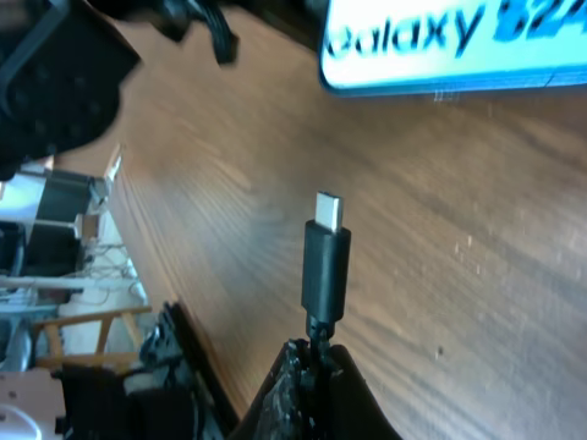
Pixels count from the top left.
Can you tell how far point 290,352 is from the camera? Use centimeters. 8.4 cm
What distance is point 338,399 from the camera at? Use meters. 0.066 m
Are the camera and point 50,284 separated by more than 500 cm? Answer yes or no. No
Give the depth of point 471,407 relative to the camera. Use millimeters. 239 mm
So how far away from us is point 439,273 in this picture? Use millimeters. 267 mm
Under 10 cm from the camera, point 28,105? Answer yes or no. No
